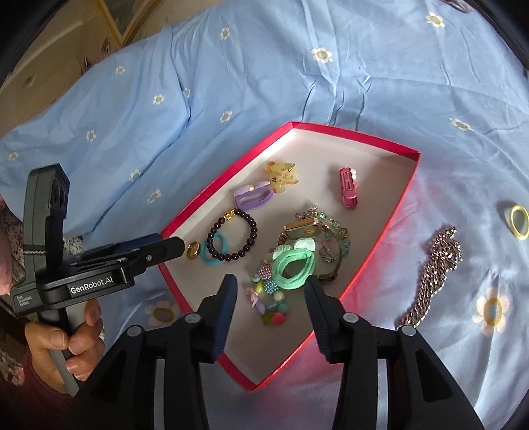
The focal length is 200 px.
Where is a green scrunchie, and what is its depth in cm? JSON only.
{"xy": [296, 254], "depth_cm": 16.3}
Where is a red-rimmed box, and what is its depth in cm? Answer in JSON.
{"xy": [258, 350], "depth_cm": 14.3}
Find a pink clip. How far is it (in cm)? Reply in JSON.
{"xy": [347, 175], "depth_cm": 21.6}
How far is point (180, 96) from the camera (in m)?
0.617
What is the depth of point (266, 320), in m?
0.156
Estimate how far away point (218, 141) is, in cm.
44.7
